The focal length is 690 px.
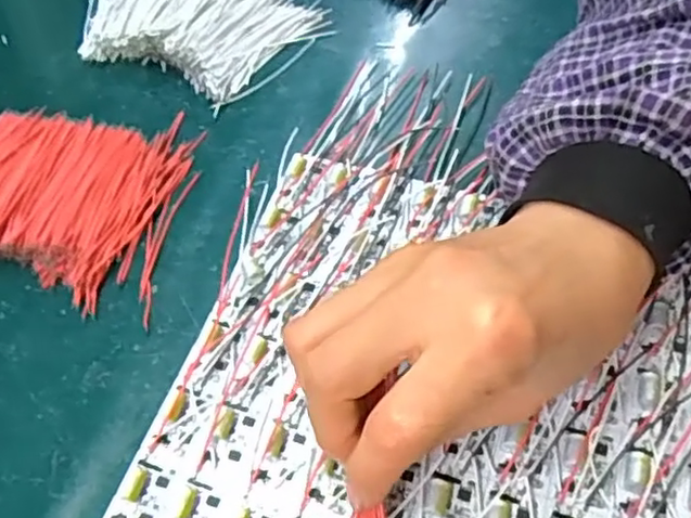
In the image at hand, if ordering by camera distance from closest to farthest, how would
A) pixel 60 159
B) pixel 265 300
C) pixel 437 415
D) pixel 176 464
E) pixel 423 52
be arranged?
pixel 437 415 < pixel 176 464 < pixel 265 300 < pixel 60 159 < pixel 423 52

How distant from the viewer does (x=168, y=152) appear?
0.374 metres

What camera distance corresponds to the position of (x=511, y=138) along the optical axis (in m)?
0.294

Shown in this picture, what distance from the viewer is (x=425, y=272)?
0.215 metres

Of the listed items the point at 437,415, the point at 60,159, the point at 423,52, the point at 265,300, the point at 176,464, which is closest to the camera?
the point at 437,415

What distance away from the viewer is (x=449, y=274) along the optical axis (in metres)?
0.211

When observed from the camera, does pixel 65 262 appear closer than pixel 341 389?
No

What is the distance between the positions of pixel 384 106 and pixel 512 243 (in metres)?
0.175

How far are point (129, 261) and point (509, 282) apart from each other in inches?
7.65

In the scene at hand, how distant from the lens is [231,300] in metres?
0.315

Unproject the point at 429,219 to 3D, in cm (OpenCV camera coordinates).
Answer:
(4.0, -1.9, 33.6)

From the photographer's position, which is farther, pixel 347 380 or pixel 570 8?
pixel 570 8

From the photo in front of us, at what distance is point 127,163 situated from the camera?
0.361 metres

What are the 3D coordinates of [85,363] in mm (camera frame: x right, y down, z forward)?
(-116, 46, 300)

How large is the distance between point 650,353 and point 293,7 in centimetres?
29.1

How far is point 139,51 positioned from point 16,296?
17.4 centimetres

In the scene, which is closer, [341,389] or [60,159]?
[341,389]

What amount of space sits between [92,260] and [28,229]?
38mm

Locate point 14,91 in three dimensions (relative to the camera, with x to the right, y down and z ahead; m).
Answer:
(-0.198, -0.100, 0.407)

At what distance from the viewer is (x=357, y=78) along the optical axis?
401mm

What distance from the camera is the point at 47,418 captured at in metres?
0.284

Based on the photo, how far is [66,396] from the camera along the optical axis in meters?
0.290
